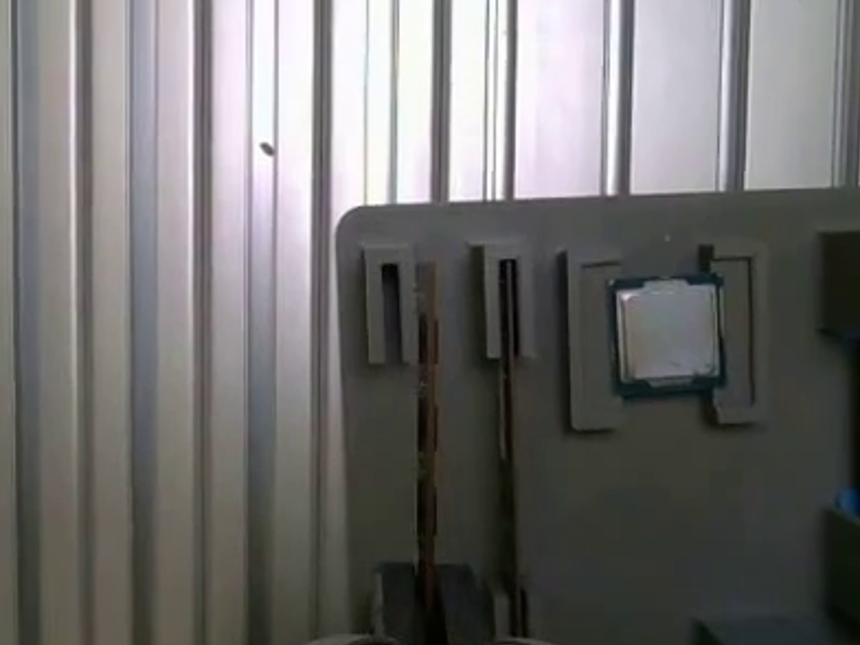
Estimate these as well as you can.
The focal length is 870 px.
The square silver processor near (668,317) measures 33 mm across.
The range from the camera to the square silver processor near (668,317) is 274 mm.
